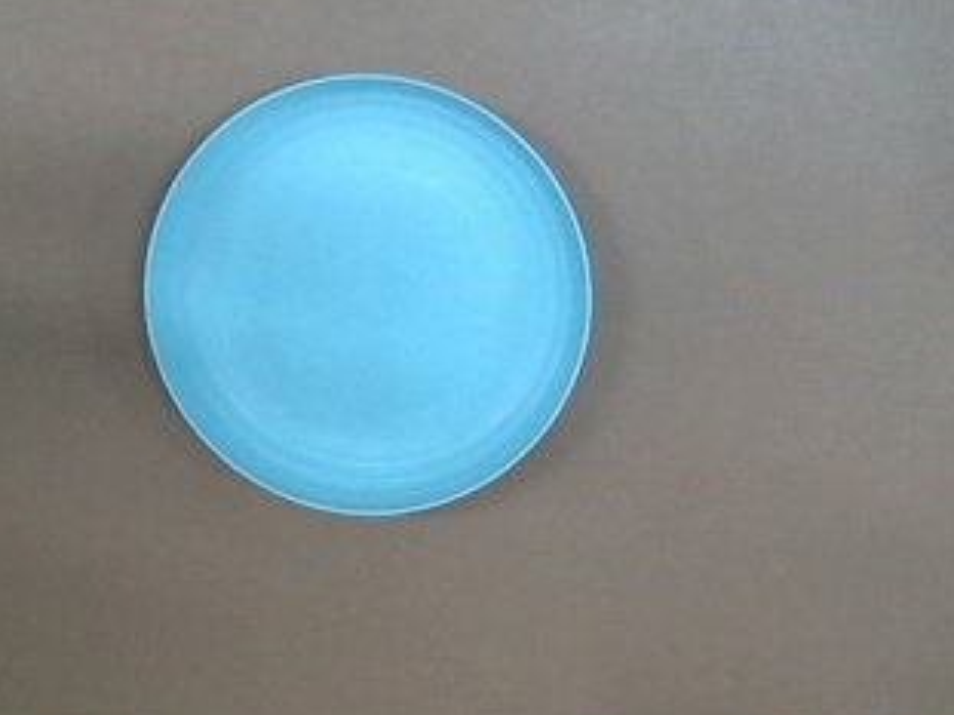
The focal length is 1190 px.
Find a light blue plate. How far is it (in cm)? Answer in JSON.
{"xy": [366, 268], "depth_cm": 54.7}
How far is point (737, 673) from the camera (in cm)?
59.3
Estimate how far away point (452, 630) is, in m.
0.587
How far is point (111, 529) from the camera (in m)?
0.575
